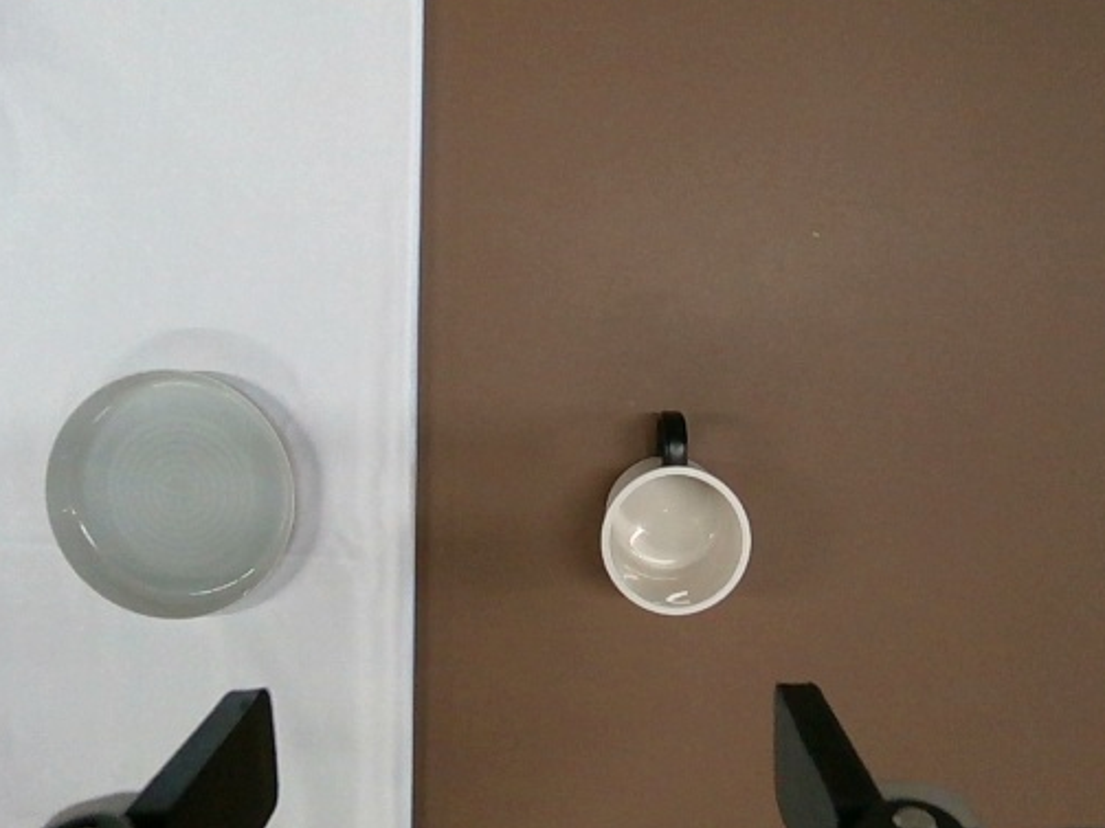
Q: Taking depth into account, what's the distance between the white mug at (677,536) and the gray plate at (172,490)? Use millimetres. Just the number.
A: 374
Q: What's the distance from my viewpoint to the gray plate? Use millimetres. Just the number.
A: 625
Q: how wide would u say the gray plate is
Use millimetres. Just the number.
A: 188
